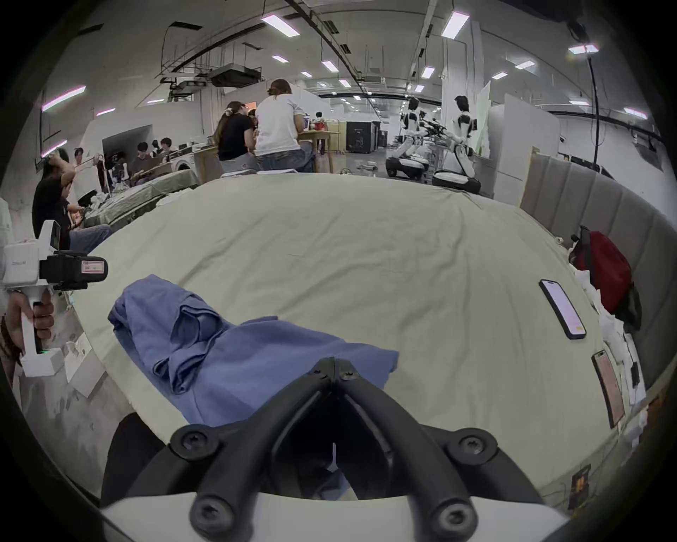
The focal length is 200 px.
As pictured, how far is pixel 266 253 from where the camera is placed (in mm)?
362

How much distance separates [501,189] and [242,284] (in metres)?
3.321

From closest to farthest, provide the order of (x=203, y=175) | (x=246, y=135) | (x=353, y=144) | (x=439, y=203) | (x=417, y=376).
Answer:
(x=417, y=376)
(x=439, y=203)
(x=246, y=135)
(x=203, y=175)
(x=353, y=144)

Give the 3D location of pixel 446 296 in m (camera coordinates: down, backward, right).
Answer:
(0.039, -0.274, 0.163)

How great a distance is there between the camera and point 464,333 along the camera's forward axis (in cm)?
22.0

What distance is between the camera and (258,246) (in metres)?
0.386

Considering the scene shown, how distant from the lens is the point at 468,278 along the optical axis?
307 millimetres

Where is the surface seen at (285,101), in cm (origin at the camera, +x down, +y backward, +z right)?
(-128.0, -112.4, -40.4)

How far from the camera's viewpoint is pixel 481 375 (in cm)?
17.0

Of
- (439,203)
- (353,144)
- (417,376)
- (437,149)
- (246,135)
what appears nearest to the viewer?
(417,376)

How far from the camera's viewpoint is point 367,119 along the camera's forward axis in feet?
19.137

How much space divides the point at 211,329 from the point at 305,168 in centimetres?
166.7

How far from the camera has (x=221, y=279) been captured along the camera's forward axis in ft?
0.982

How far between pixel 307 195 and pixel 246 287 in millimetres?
477

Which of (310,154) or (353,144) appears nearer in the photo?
(310,154)

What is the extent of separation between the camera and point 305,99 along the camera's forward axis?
5.323 meters

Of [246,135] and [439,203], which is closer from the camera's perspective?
[439,203]

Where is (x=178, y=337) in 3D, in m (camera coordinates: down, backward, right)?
(0.072, -0.165, -0.174)

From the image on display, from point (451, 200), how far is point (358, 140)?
275.51 inches

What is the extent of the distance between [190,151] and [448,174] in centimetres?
345.9

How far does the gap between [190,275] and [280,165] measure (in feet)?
4.312

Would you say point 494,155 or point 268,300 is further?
point 494,155

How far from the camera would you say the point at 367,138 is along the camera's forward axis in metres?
6.062
